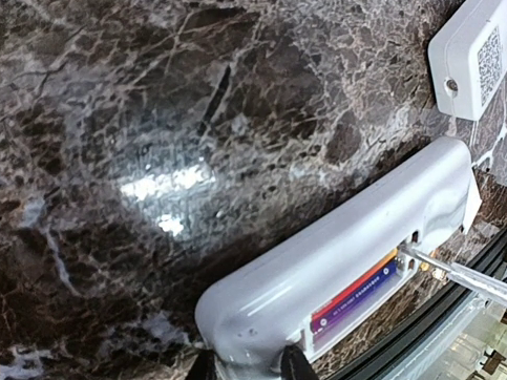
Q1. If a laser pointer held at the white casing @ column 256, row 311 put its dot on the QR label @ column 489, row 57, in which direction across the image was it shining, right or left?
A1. Right.

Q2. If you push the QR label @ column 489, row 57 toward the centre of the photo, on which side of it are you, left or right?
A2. Right.

